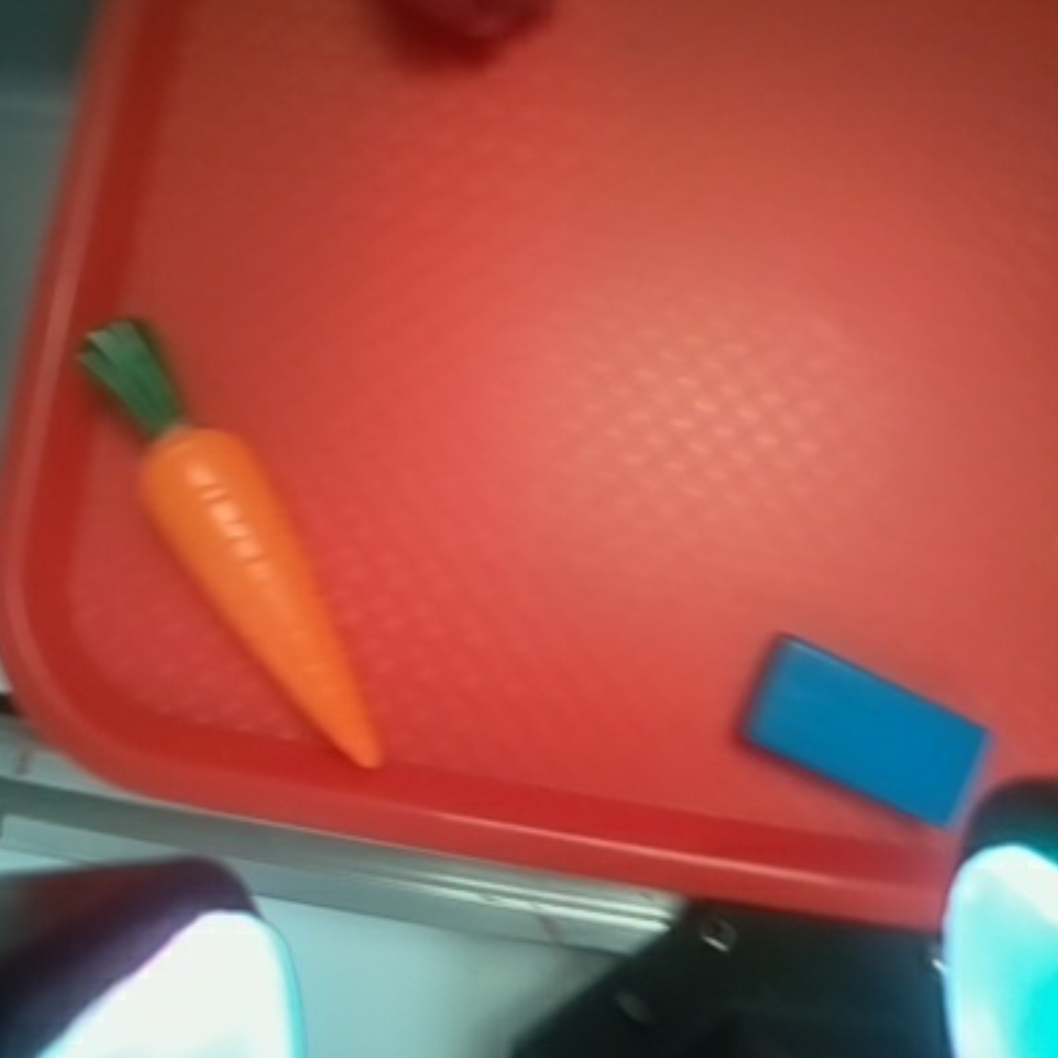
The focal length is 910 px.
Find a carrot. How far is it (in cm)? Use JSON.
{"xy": [210, 498], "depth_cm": 21.3}
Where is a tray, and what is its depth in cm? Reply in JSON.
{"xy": [660, 336], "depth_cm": 24.4}
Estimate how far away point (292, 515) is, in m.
0.237
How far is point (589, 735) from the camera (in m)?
0.239
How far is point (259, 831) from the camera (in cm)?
23.4
